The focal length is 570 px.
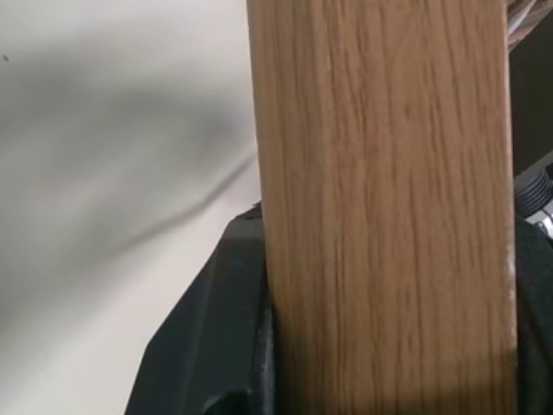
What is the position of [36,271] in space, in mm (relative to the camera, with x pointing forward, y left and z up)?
(233, 94, -25)

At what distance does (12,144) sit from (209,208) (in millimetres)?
131

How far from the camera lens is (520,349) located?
0.067m

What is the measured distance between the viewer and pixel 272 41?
7.1 centimetres

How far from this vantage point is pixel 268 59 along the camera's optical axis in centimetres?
7.2

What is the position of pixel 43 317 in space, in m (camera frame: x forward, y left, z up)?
(0.229, 0.089, -0.042)

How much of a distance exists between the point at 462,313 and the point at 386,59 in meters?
0.031

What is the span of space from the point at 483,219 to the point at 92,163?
0.243 meters

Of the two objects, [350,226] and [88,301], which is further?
[88,301]

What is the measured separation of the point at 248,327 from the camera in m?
0.067

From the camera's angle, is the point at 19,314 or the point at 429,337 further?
the point at 19,314

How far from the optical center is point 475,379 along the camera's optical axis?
66 millimetres

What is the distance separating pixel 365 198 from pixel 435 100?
1.4cm

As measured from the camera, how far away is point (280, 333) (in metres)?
0.071

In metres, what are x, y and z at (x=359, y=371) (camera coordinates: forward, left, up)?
(0.067, -0.010, -0.019)

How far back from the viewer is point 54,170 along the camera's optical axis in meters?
0.258

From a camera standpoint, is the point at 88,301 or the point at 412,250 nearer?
the point at 412,250

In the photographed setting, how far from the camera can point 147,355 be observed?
0.066m

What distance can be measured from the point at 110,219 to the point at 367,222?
9.07 inches

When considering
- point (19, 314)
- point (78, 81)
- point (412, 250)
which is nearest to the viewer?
point (412, 250)

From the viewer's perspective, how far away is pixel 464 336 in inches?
2.59

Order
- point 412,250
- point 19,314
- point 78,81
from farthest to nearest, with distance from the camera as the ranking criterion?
point 78,81 > point 19,314 > point 412,250

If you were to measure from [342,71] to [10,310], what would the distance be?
191 mm
